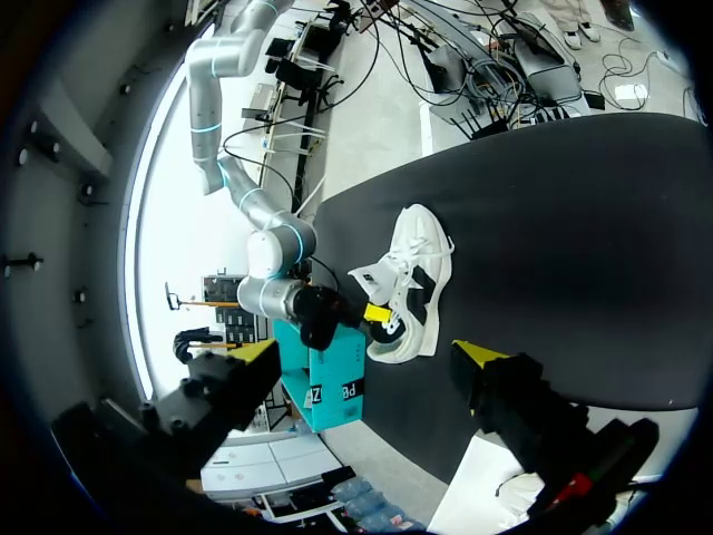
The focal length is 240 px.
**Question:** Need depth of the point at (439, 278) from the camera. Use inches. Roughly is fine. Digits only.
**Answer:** 15

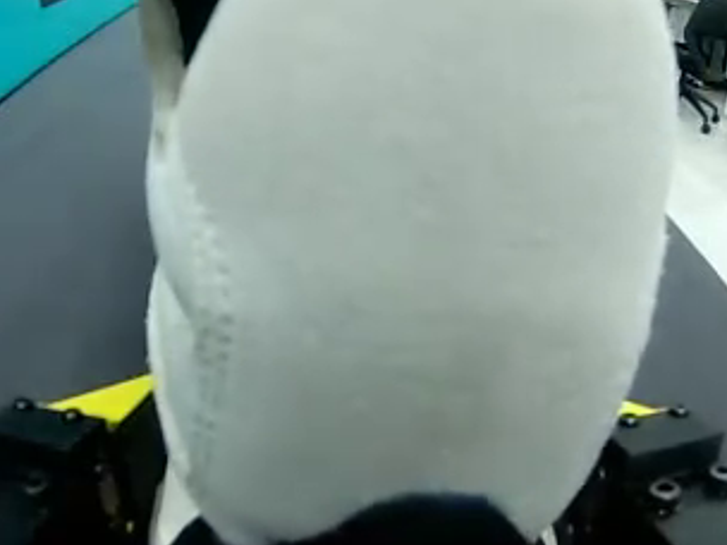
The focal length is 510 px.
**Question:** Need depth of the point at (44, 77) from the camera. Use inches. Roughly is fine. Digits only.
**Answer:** 12

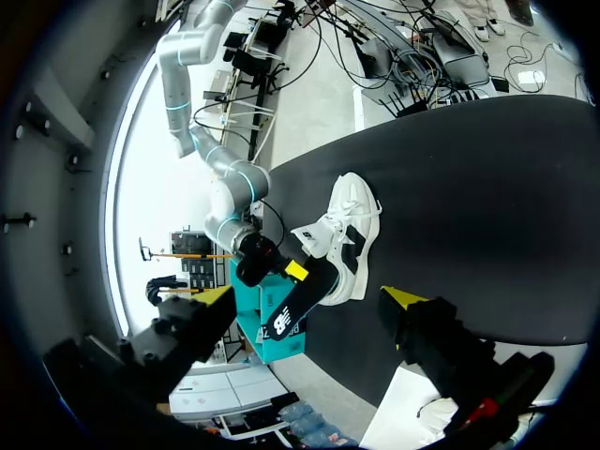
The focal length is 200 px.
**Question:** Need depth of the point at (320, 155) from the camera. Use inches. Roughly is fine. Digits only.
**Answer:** 22

